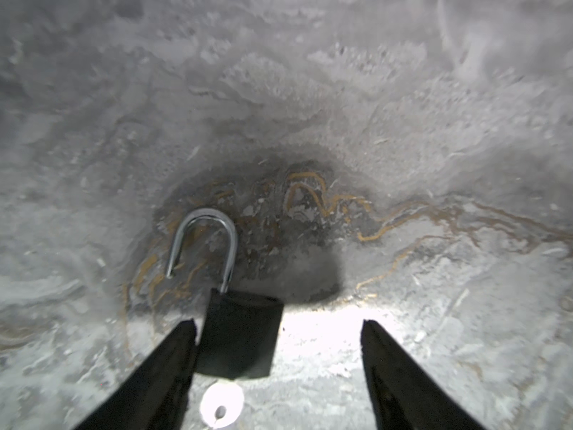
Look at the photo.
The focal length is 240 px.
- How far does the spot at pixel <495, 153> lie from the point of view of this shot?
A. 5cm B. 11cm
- B.
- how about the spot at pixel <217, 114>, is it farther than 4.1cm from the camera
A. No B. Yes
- B.
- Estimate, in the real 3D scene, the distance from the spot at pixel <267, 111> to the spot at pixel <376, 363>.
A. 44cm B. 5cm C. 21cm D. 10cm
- D.
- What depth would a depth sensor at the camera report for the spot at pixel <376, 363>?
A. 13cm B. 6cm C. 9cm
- C.
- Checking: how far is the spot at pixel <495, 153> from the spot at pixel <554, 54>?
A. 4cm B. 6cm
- A.
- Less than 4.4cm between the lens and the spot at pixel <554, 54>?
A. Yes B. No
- B.
